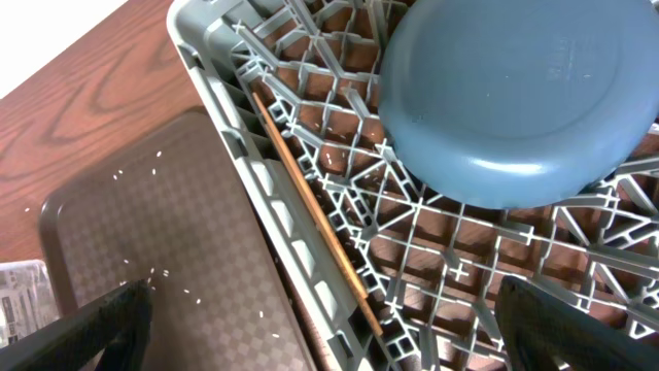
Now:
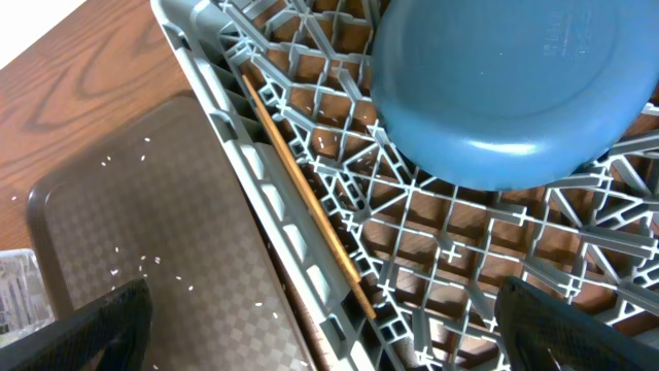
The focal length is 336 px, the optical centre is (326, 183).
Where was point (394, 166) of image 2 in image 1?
[402, 183]
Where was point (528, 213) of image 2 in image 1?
[535, 232]
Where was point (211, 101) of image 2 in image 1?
[223, 118]
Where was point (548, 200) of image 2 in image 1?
[555, 218]
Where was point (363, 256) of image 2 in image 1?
[370, 271]
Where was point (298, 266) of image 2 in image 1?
[305, 281]
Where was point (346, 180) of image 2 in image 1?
[353, 196]
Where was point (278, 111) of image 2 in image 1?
[287, 128]
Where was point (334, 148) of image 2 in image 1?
[341, 165]
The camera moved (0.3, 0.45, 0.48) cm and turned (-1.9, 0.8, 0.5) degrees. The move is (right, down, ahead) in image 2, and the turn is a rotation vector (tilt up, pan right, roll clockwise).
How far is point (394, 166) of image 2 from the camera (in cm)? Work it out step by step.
Match in image 1: (402, 183)
Lens distortion: small
With the camera's turn undone = (402, 183) rotated by (1.9, -0.8, -0.5) degrees = (397, 171)
Disparity in y = 171 - 166 = 5 px, too small to triangulate
Depth ≈ 31.7 cm
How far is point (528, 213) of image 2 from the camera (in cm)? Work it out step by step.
Match in image 1: (535, 232)
Lens distortion: small
With the camera's turn undone = (535, 232) rotated by (1.9, -0.8, -0.5) degrees = (528, 219)
Disparity in y = 219 - 213 = 6 px, too small to triangulate
Depth ≈ 29.7 cm
